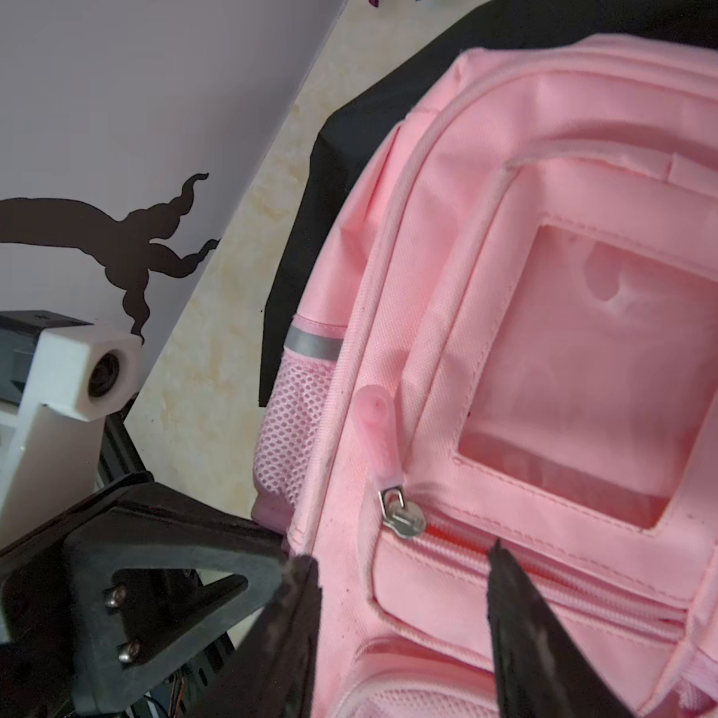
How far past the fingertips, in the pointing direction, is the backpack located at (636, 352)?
Around 6.3 centimeters.
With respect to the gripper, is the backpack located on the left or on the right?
Right.
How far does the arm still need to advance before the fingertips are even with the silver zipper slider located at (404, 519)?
Around 4.2 centimeters.
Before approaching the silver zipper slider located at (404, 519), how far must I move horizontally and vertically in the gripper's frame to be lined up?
Left by 0.5 centimeters and down by 2.8 centimeters.
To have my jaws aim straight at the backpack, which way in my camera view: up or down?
Up.
